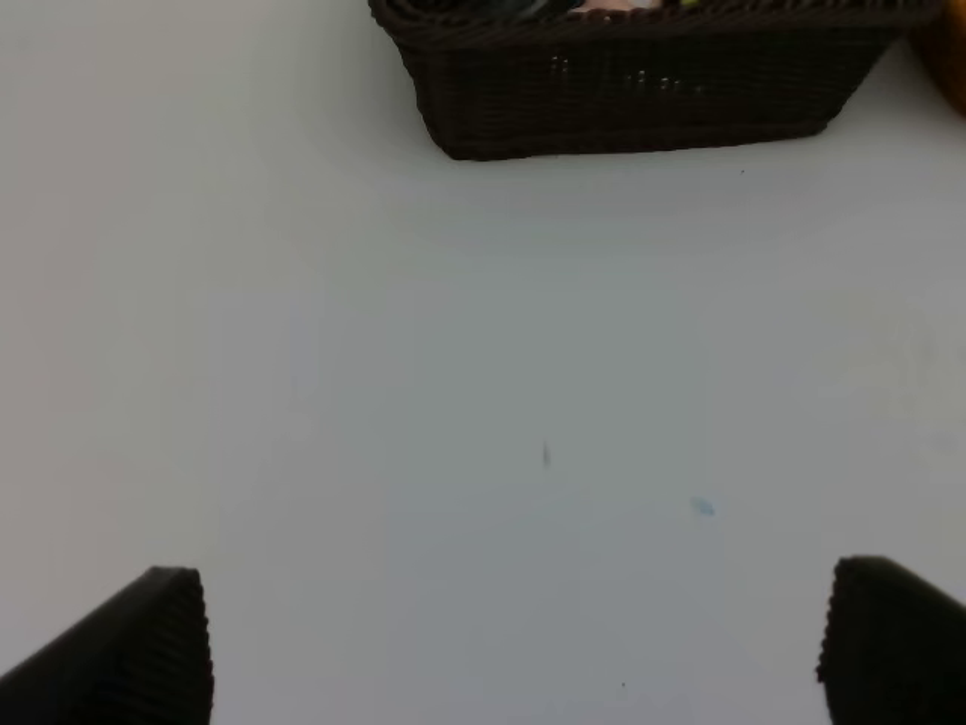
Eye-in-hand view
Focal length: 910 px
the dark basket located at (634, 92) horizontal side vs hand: right
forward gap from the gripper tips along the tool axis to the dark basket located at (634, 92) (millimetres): 401
